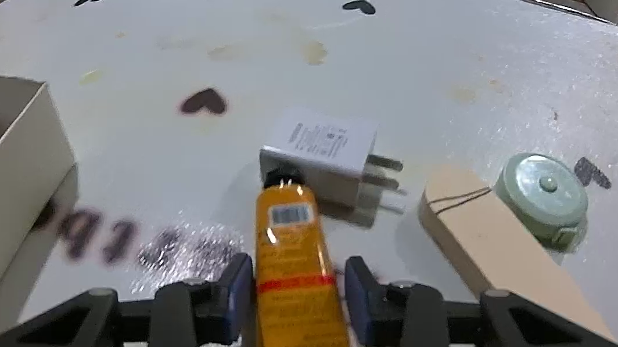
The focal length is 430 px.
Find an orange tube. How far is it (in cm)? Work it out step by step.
Pixel: (300, 317)
Edges: (256, 288), (334, 270)
Size in the image = sqrt((334 - 256)^2 + (288 - 270)^2) = 80 px
Actual size: about 2.4 cm
Distance from the camera = focal length * actual size / size in the image = 430 * 2.4 / 80 = 12.9 cm
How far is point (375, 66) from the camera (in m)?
0.280
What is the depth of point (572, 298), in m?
0.143
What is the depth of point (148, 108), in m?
0.245
